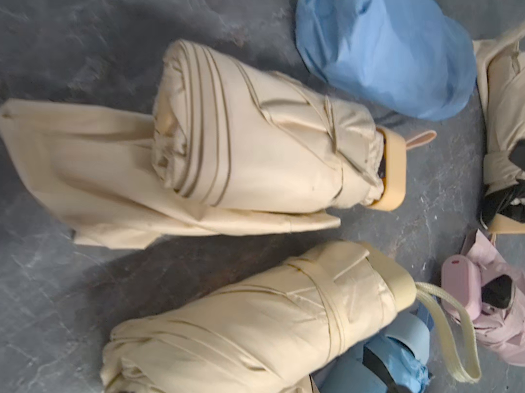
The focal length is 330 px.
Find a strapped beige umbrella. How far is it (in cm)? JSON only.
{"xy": [251, 152], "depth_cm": 13.9}
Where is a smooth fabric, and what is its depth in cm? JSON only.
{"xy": [378, 41], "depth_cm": 18.4}
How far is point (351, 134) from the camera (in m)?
0.18
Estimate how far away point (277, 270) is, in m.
0.18
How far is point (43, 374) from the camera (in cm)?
14.3
